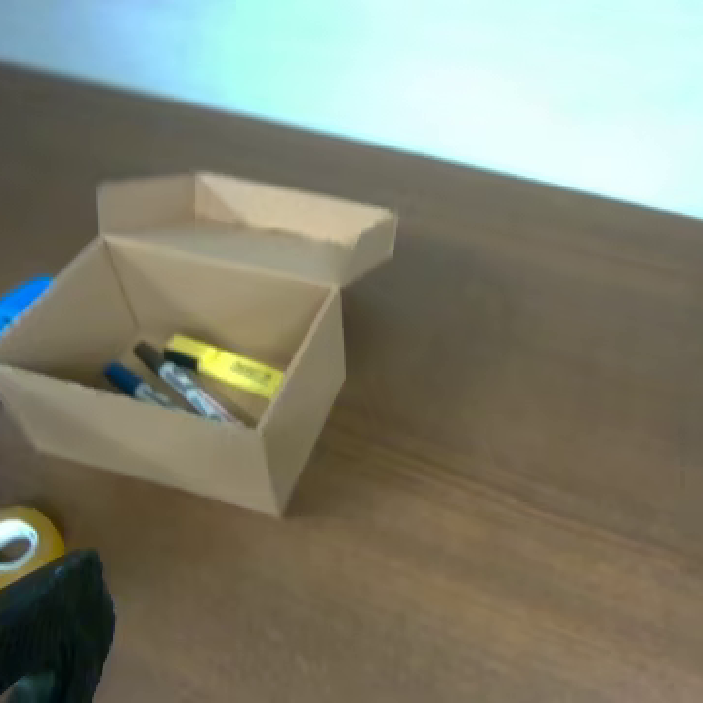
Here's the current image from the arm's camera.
- TCP approach offset of the tape roll: 246 mm
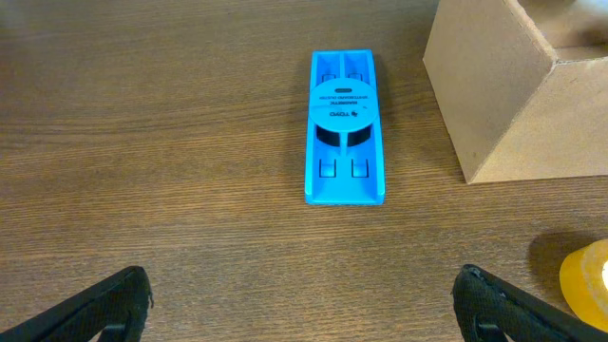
- TCP approach offset of the tape roll: 52 mm
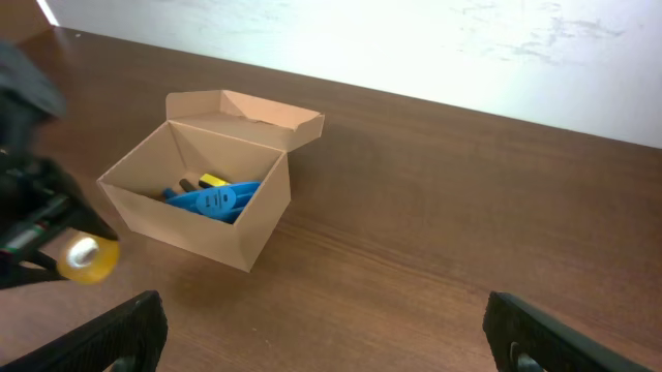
- TCP approach offset of the tape roll at (90, 252): 204 mm
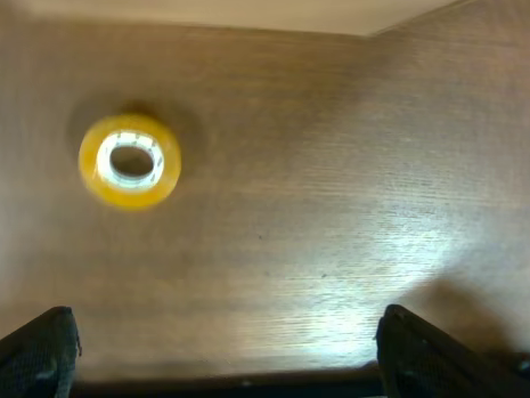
- TCP approach offset of the tape roll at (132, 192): 124 mm
